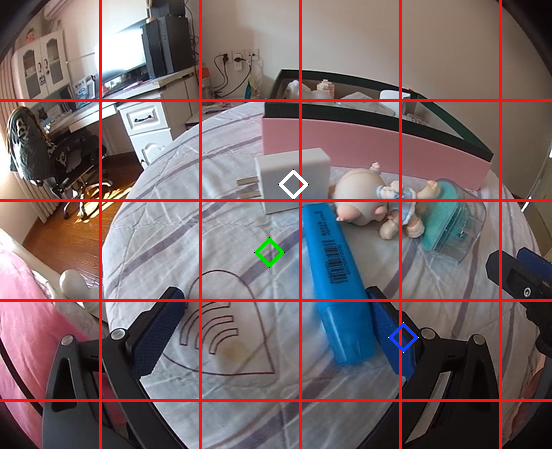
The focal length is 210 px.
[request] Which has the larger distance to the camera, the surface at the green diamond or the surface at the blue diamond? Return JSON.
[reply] {"estimate": "surface at the green diamond"}
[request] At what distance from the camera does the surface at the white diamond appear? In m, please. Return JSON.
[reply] {"estimate_m": 0.141}
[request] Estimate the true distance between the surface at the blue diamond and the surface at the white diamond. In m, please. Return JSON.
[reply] {"estimate_m": 0.112}
